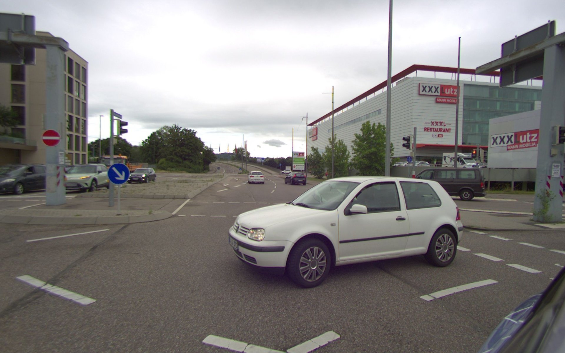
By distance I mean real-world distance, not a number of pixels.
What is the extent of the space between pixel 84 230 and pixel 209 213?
3696mm

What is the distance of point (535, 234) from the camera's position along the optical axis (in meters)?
7.69

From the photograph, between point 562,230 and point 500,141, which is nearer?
point 562,230

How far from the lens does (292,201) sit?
5.34 metres

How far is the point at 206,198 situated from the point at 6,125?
49460 mm

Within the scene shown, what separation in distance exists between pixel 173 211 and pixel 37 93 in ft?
182

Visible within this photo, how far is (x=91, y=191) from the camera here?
14.6 meters

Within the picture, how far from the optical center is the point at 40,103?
4902 cm

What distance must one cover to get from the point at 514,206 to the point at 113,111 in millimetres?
17707

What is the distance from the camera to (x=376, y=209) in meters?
4.54

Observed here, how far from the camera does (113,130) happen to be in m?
10.9

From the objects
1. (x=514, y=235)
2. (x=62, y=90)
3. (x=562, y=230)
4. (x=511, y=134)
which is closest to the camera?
(x=514, y=235)

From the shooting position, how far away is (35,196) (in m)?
13.8

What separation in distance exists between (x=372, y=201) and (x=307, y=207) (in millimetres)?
1204

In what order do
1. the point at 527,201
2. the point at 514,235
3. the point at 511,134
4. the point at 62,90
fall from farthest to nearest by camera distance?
the point at 511,134 > the point at 527,201 > the point at 62,90 > the point at 514,235

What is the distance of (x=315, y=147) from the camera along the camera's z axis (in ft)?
201

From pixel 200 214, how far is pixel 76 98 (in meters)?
64.2

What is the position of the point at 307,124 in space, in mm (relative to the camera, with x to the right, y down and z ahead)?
(5042, -8197, 51639)

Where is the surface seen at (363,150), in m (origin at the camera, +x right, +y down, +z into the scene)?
(10.32, -2.70, 35.58)

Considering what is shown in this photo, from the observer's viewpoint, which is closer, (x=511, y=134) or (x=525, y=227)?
(x=525, y=227)

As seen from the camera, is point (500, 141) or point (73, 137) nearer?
point (500, 141)

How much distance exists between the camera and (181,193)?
15.1 m

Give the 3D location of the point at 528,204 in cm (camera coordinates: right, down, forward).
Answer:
(1249, 151, 1462)
